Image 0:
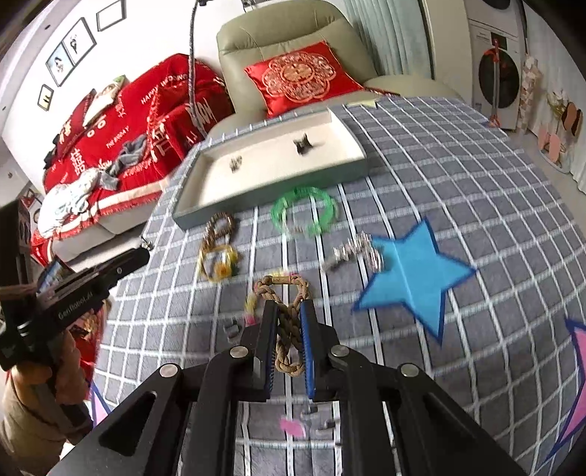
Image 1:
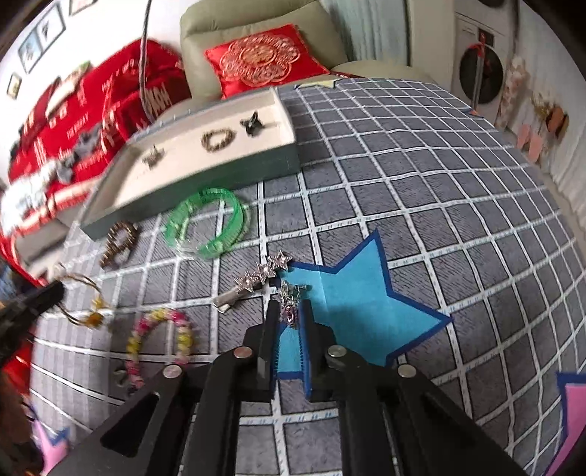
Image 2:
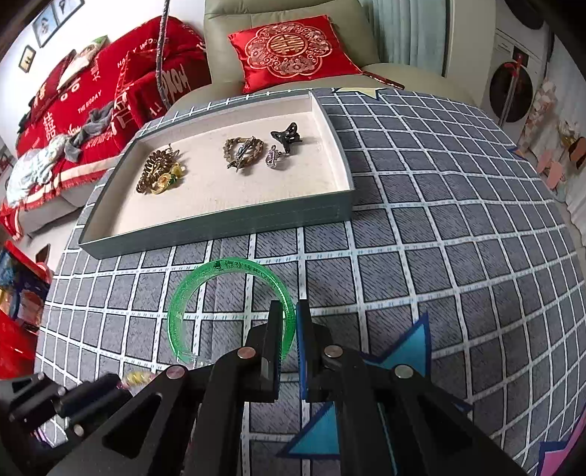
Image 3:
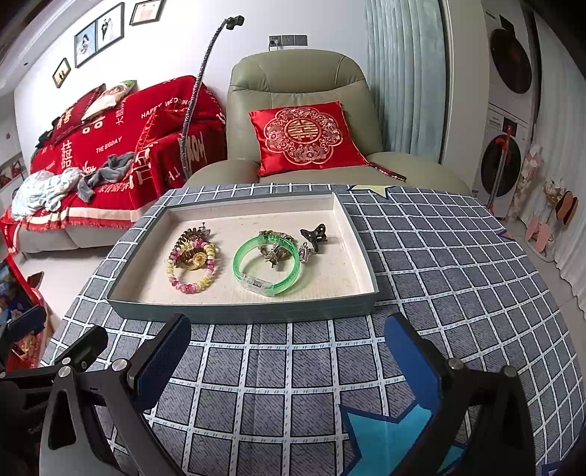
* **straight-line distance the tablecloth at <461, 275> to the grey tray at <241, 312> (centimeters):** 27.6
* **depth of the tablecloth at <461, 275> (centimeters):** 24.3
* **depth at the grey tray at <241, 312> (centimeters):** 19.5
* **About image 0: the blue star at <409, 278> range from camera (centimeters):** 19.3
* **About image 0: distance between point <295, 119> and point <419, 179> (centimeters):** 27.0
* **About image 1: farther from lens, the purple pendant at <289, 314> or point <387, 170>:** point <387, 170>
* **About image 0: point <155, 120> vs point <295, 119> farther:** point <155, 120>
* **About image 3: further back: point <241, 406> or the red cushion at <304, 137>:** red cushion at <304, 137>
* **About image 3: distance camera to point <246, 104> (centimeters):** 96.3
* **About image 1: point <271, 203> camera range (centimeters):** 20.1
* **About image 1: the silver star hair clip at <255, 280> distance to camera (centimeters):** 15.3
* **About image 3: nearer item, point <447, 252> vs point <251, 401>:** point <251, 401>
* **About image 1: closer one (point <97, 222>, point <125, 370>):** point <125, 370>
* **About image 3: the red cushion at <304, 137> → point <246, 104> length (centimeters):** 39.8
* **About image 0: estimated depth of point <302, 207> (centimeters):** 29.0
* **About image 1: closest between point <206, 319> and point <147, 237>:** point <206, 319>
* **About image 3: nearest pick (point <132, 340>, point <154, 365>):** point <154, 365>
